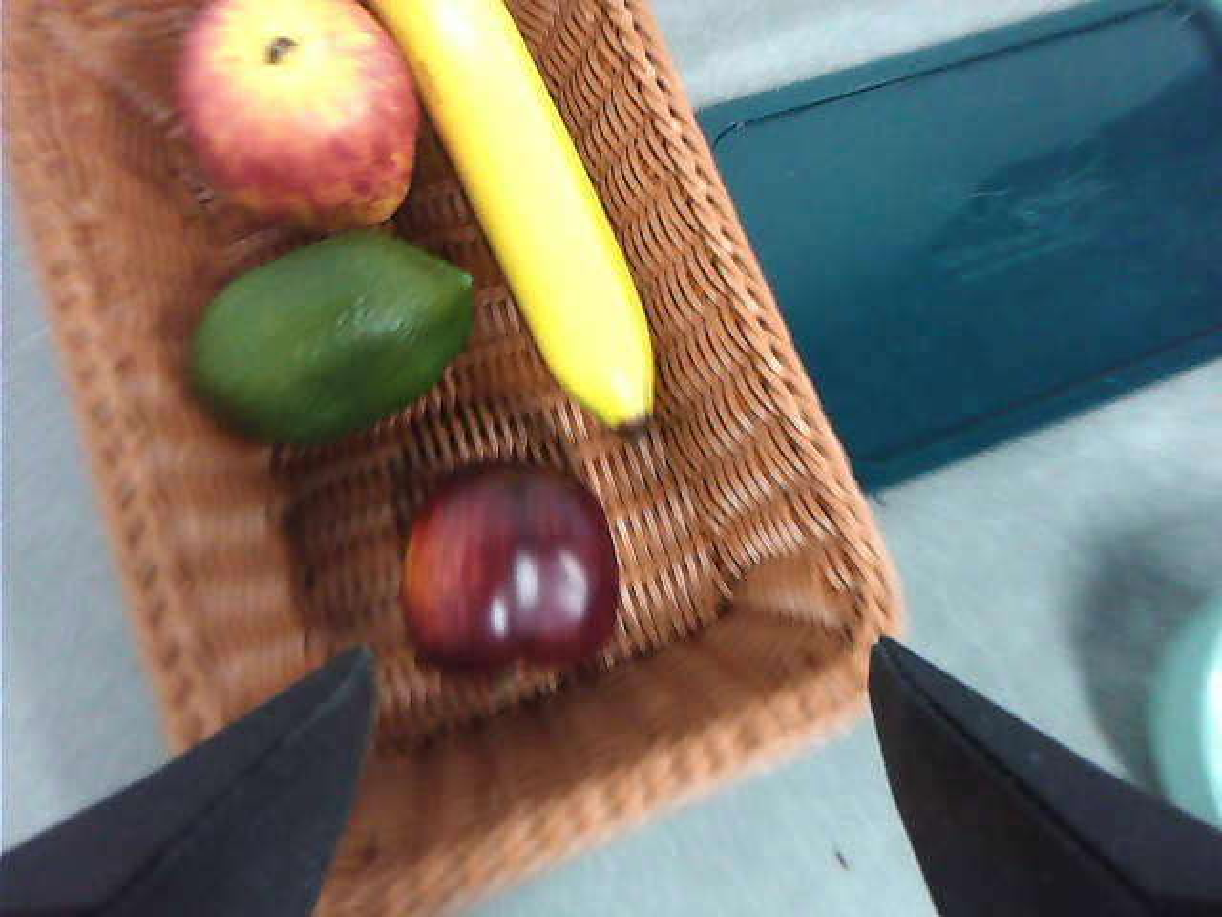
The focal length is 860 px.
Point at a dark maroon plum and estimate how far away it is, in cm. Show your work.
Location: (510, 566)
Edge pixels: (405, 568), (617, 568)
Apparent span = 617 - 405 = 212 px
Actual span ≈ 6.0 cm
Distance from the camera = focal length × actual span / apparent span = 860 × 6.0 / 212 = 24.3 cm
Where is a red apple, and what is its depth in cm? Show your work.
Location: (302, 106)
Edge pixels: (182, 114), (421, 114)
Apparent span = 421 - 182 = 239 px
Actual span ≈ 6.7 cm
Distance from the camera = focal length × actual span / apparent span = 860 × 6.7 / 239 = 24.1 cm
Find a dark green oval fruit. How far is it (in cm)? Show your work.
Location: (331, 335)
Edge pixels: (201, 396), (472, 277)
Apparent span = √((472 - 201)² + (396 - 277)²) = 296 px
Actual span ≈ 8.6 cm
Distance from the camera = focal length × actual span / apparent span = 860 × 8.6 / 296 = 25.0 cm
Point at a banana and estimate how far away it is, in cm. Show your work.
Location: (535, 190)
Edge pixels: (481, 225), (586, 174)
Apparent span = √((586 - 481)² + (225 - 174)²) = 117 px
Actual span ≈ 3.7 cm
Distance from the camera = focal length × actual span / apparent span = 860 × 3.7 / 117 = 27.2 cm
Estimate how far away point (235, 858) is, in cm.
8.7
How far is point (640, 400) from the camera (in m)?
0.269
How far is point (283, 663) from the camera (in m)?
0.255
